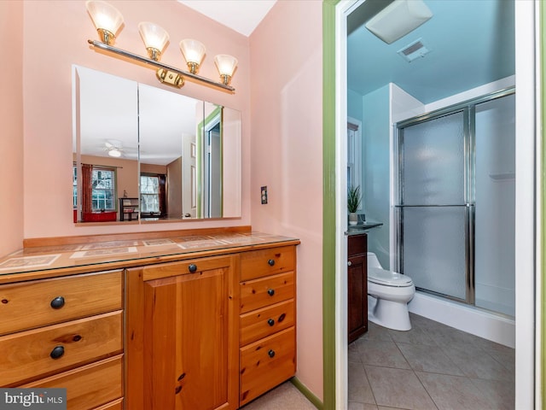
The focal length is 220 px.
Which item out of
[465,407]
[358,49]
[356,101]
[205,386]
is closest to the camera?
[205,386]

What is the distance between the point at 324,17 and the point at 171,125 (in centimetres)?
111

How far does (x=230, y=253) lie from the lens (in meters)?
1.11

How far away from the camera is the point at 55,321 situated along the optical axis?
2.38ft

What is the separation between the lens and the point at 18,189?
1036 millimetres

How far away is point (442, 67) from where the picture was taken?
6.86 ft

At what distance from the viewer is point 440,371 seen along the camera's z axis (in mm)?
1482

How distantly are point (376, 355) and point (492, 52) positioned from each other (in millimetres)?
2474

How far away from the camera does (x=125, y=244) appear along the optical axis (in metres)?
1.19

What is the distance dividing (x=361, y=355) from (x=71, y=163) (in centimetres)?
225

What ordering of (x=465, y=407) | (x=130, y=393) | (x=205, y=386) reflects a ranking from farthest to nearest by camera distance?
(x=465, y=407), (x=205, y=386), (x=130, y=393)

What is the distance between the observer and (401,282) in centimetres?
196

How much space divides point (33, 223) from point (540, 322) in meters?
2.04

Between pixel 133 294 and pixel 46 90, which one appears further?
pixel 46 90

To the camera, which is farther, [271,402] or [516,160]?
[271,402]

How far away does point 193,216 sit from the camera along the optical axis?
1.60m

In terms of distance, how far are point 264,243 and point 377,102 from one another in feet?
7.84

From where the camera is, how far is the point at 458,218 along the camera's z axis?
2412mm

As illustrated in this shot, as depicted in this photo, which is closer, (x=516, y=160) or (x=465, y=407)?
(x=516, y=160)

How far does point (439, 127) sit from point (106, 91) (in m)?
3.13

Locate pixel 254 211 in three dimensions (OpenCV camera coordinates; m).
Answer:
(-0.15, 0.05, 1.82)

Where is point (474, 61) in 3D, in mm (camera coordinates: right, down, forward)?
(1767, -1251, 1953)

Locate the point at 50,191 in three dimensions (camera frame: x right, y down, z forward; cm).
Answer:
(-115, -7, 116)
